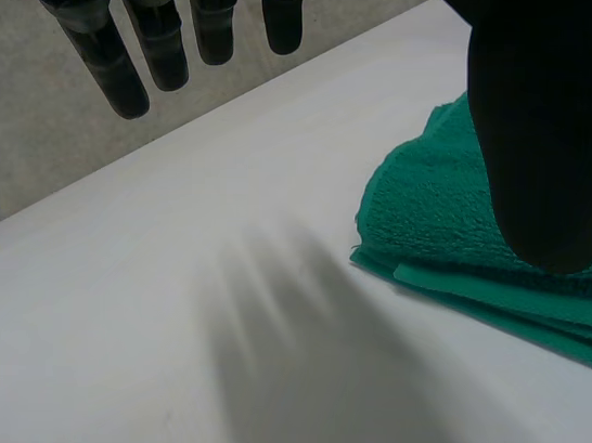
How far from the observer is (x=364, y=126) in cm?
41.3

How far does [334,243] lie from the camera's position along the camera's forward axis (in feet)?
0.92

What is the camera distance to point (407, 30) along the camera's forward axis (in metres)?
0.65

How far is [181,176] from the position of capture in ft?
1.66

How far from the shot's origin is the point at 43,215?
1.994 feet

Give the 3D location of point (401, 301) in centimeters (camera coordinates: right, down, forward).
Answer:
(5.4, 4.1, 21.9)

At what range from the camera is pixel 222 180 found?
1.453ft

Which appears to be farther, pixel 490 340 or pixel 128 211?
pixel 128 211

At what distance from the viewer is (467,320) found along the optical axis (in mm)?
196

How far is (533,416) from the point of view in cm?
15.3

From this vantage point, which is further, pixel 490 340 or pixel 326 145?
pixel 326 145

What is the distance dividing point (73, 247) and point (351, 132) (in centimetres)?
31.5

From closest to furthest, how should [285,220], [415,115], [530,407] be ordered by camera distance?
[530,407] → [285,220] → [415,115]

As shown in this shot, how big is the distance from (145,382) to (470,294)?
0.602 feet

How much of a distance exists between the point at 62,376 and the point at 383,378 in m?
0.21

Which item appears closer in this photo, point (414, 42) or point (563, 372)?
point (563, 372)

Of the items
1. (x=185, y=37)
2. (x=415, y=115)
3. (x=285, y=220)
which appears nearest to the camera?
(x=285, y=220)

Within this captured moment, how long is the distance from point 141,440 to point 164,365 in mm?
45

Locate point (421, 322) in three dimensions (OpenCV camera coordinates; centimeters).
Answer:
(6.0, 4.8, 20.5)

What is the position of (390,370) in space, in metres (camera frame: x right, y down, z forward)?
(0.042, 0.067, 0.190)

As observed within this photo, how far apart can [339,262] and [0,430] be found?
231 millimetres

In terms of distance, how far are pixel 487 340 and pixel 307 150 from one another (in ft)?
0.91

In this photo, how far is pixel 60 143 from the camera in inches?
26.23
